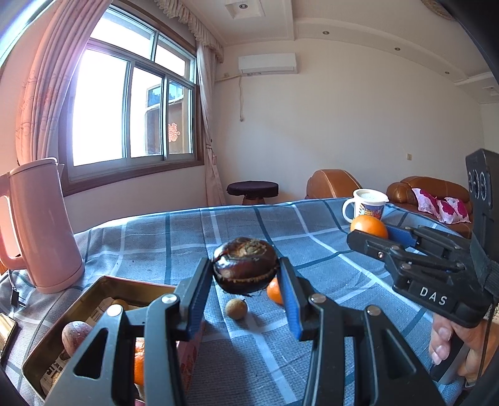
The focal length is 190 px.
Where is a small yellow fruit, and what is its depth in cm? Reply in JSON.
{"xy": [236, 308], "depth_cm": 20.1}
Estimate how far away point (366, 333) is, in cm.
5.3
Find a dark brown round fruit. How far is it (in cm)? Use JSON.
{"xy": [245, 264], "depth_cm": 10.4}
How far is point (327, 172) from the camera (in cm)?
143.5
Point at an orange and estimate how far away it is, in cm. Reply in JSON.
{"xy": [370, 224], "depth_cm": 14.2}
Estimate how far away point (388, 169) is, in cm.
204.8
